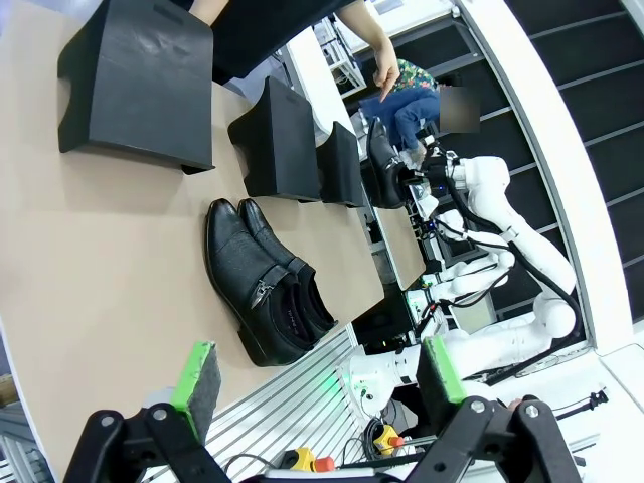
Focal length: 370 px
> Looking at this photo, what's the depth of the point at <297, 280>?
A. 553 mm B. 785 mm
A.
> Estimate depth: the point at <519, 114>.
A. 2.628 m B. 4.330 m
B.
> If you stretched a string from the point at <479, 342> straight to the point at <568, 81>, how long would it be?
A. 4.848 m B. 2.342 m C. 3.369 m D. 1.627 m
A.
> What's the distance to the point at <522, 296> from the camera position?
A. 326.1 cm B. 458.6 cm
B.
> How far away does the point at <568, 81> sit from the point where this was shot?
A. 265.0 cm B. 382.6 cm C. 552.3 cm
B.
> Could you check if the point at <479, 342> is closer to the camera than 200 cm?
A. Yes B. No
A.
